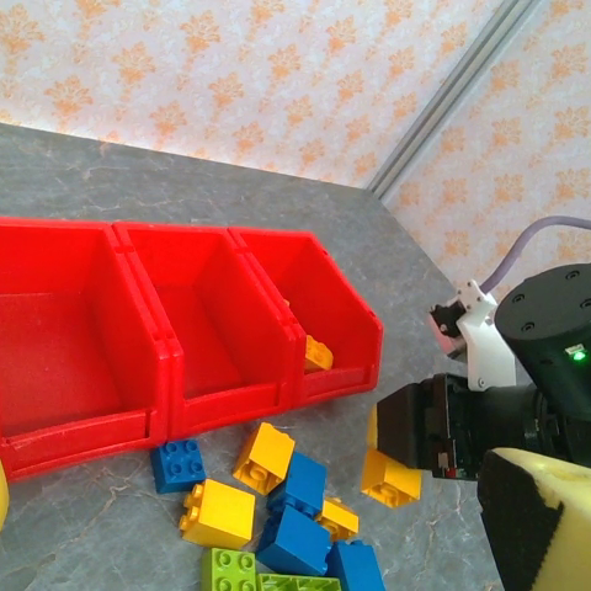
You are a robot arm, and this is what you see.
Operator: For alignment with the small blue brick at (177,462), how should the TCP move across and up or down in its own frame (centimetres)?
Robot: 4.3 centimetres to the left; 18.5 centimetres down
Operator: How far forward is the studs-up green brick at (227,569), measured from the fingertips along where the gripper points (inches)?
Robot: Approximately 5.3 inches
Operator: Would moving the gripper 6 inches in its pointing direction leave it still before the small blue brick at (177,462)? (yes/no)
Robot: Yes
